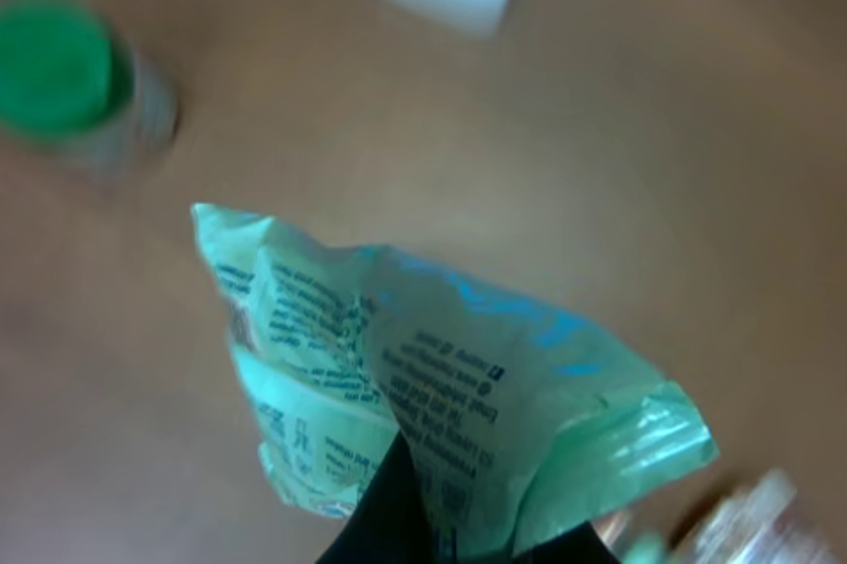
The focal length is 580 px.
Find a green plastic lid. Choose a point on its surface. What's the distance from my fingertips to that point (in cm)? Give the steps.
Where the fingertips would meet: pixel (478, 453), depth ≈ 9.5 cm
Green plastic lid: pixel (41, 66), depth ≈ 26.9 cm
Forward = object depth − fingertip depth = 26.9 − 9.5 = 17.4 cm
Right of the fingertips ≈ -20.7 cm
Down from the fingertips ≈ -11.8 cm
Total distance = √(forward² + right² + down²) = √(17.4² + (-20.7)² + (-11.8)²) = 29.5 cm
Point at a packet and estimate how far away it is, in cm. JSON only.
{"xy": [487, 398], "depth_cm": 7.6}
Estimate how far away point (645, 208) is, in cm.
38.7
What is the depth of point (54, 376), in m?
0.332
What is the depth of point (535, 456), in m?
0.070
